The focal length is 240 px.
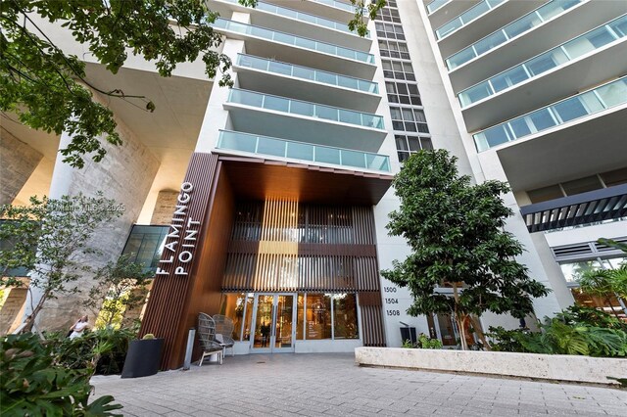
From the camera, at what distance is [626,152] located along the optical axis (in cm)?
932

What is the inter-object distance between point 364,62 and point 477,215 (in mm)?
11506

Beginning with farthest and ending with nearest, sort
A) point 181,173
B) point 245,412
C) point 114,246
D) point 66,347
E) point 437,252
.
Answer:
point 181,173
point 114,246
point 437,252
point 245,412
point 66,347

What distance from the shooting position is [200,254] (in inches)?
295

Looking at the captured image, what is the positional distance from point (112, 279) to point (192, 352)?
15.4ft

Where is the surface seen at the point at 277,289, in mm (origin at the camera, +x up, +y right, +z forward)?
(-3501, -1549, 10320)

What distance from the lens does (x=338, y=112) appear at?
11.5 meters

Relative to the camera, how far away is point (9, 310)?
9945 millimetres

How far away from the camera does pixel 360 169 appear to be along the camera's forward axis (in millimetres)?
10266

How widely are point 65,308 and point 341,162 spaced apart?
38.8 ft

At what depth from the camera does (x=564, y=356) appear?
14.7 ft

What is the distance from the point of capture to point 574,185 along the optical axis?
416 inches

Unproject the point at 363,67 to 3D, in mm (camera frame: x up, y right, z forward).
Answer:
(8320, 2965, 14000)

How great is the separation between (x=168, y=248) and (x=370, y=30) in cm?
1920

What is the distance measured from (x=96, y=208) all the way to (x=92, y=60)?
6.70 metres

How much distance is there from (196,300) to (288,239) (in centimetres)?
484

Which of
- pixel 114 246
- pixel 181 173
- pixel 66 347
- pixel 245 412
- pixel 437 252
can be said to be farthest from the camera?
pixel 181 173

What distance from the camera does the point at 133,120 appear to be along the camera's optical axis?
1220cm

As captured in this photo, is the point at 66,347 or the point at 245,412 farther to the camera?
the point at 245,412

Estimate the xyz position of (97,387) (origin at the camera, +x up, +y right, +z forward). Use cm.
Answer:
(-329, -398, 439)

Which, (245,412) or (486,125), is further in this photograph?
(486,125)

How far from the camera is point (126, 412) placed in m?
3.07

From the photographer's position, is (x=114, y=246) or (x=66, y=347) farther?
(x=114, y=246)
